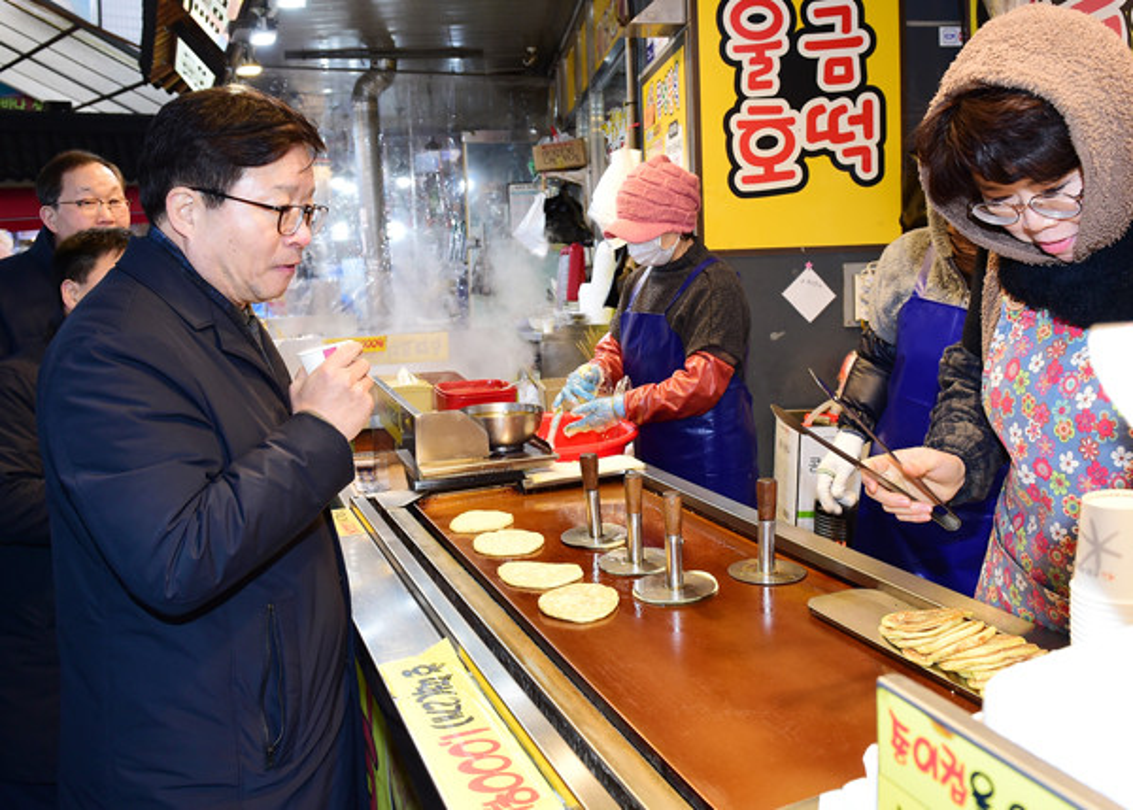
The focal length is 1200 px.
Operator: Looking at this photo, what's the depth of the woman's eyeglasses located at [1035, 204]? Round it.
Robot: 4 feet
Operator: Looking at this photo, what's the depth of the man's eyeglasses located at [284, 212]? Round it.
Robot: 5 feet
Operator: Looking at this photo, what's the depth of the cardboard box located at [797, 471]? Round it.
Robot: 10 feet
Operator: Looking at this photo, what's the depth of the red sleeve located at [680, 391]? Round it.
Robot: 8 feet
